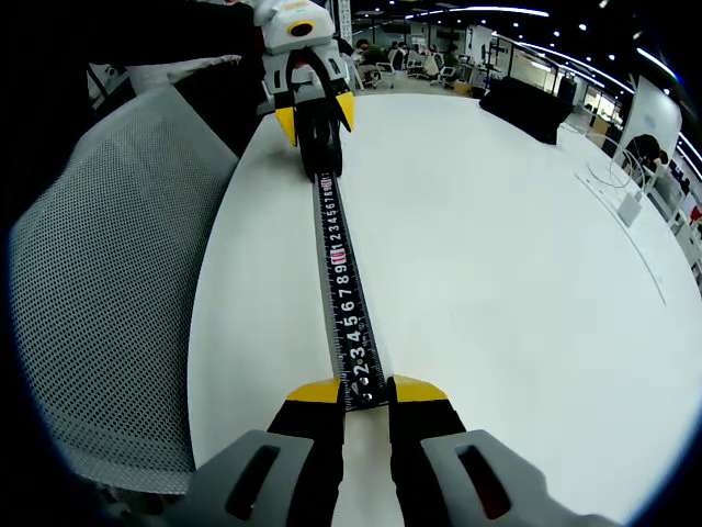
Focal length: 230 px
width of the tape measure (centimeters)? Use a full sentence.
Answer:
The tape measure measures 2.7 centimeters across.
